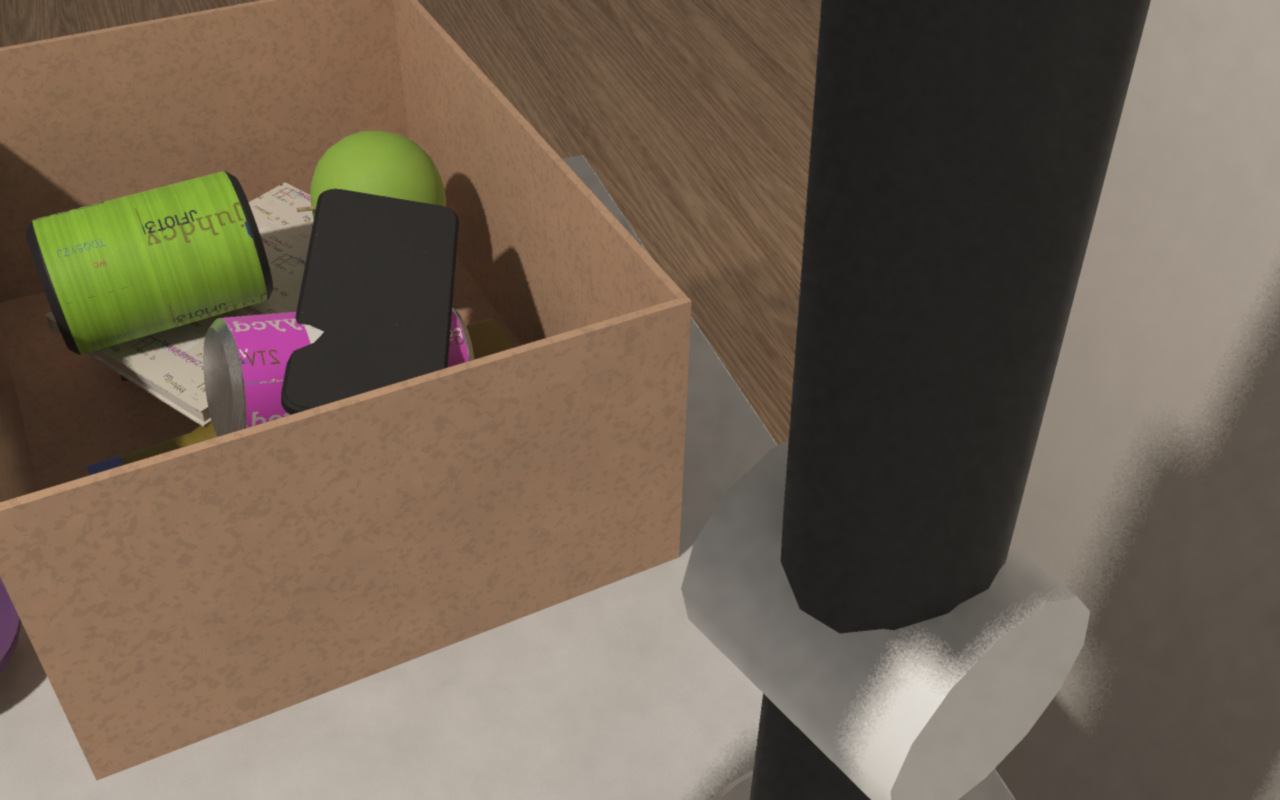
Prompt: Distance of the can seen at (x=150, y=261) relative to pixel (x=820, y=657)? (Unit: inches) Leave out the unit.
Response: 17.6

Prompt: The can seen at (x=150, y=261) vs pixel (x=594, y=133), which is nearer the lens?
Response: can seen at (x=150, y=261)

Prompt: Say the depth of the phone seen at (x=372, y=297). (Unit: inches) Leave out the unit.
Response: 25.2

Prompt: Can you estimate how far pixel (x=33, y=532) is from the phone seen at (x=372, y=297)? (Unit: inches) Leave out the unit.
Response: 8.3

Prompt: Can you tell how far pixel (x=820, y=657) is from the camera? (Unit: inches) Leave out the unit.
Response: 14.5

Prompt: From where this photo was taken, how far away is pixel (x=33, y=532)? (Unit: inches) Leave out the unit.
Response: 19.0

Prompt: Pixel (x=672, y=197) vs pixel (x=900, y=249), which is nearer the lens?
Response: pixel (x=900, y=249)

